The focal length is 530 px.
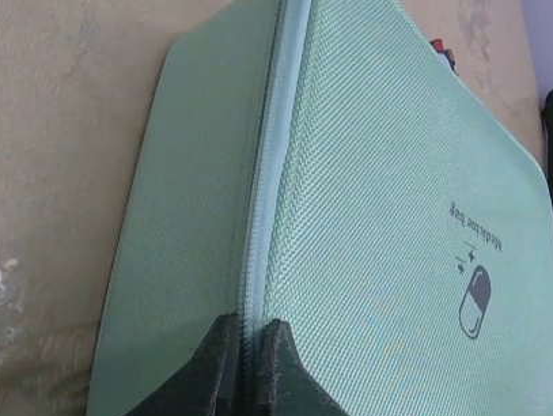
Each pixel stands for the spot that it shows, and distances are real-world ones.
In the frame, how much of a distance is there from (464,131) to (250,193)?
14.4 centimetres

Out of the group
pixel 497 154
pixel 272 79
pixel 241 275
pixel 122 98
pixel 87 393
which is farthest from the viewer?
pixel 497 154

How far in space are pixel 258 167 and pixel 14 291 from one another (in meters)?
0.099

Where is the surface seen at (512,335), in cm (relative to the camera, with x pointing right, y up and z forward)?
(11.9, -6.4, 26.0)

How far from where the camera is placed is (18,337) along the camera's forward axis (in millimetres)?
182

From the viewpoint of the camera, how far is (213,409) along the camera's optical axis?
0.273 feet

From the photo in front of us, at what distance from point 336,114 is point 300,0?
41 mm

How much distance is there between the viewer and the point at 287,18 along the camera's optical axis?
181mm

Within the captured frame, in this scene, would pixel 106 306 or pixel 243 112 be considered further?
pixel 106 306

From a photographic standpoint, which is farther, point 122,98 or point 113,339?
point 122,98

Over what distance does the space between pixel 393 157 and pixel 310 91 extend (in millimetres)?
50

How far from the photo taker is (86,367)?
197mm

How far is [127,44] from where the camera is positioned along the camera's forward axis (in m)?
0.241

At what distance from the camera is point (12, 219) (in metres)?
0.189

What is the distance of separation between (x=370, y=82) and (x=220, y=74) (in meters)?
0.056

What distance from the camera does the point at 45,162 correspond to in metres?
0.202

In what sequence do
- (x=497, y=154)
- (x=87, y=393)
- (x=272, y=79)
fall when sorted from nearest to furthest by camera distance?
1. (x=272, y=79)
2. (x=87, y=393)
3. (x=497, y=154)

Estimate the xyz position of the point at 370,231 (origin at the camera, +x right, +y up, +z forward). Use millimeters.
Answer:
(33, -8, 186)

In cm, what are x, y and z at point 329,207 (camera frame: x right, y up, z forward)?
(1.7, 0.0, 17.1)

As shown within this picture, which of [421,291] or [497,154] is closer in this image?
[421,291]

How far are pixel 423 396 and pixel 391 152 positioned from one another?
0.304ft

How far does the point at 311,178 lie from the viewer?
0.167 m

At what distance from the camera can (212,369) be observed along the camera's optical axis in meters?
0.101
